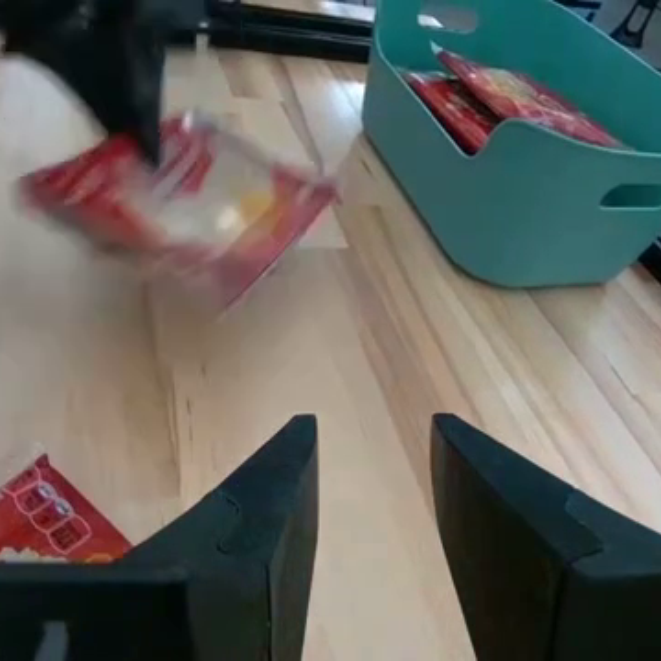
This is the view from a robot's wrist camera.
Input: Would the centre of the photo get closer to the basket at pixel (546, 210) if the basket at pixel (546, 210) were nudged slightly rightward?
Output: no
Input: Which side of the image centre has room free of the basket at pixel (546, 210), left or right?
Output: left
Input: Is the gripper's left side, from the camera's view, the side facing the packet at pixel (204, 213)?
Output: yes
